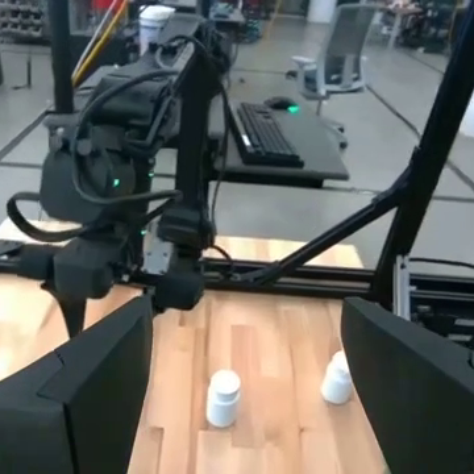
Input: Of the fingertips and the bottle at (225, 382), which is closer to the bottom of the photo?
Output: the bottle at (225, 382)
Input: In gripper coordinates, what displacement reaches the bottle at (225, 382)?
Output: right 0.3 inches, down 11.4 inches, forward 13.4 inches
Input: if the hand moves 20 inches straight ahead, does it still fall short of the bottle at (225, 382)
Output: no
